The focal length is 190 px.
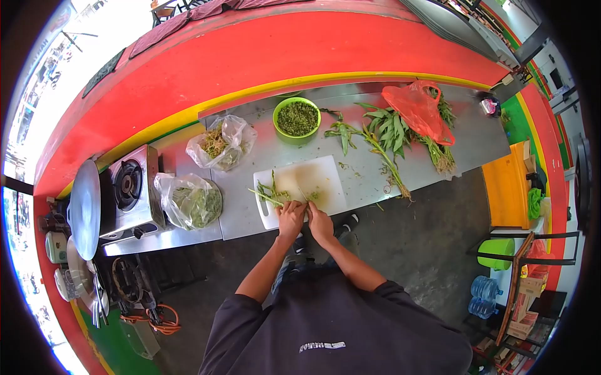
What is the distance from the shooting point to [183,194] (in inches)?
23.87

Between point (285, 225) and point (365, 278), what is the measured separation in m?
0.291

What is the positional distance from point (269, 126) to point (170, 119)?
0.439 m

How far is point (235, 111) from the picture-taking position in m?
0.749

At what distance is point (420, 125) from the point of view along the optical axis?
61.1cm

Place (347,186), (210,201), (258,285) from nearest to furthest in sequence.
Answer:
(258,285), (210,201), (347,186)

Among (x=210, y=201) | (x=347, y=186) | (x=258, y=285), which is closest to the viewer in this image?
(x=258, y=285)

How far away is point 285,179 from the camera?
69.6 cm

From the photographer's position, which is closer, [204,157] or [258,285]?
[258,285]

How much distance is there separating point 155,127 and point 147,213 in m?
0.386

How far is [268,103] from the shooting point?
75.0cm

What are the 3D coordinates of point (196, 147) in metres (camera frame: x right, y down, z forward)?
(-0.377, -0.149, 0.626)

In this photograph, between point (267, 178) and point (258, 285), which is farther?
point (267, 178)

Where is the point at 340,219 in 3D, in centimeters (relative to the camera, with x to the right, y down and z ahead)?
(32.9, 24.2, 145.5)

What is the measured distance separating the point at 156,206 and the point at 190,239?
202 mm

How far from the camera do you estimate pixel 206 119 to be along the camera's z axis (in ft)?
2.444

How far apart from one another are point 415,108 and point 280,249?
0.769 meters

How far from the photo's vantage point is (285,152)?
0.720 metres

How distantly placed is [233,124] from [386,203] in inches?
52.02

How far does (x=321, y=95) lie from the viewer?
2.570ft

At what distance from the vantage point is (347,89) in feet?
2.531

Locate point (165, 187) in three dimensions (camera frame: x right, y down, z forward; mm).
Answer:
(-416, -1, 493)

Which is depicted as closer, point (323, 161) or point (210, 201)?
point (210, 201)
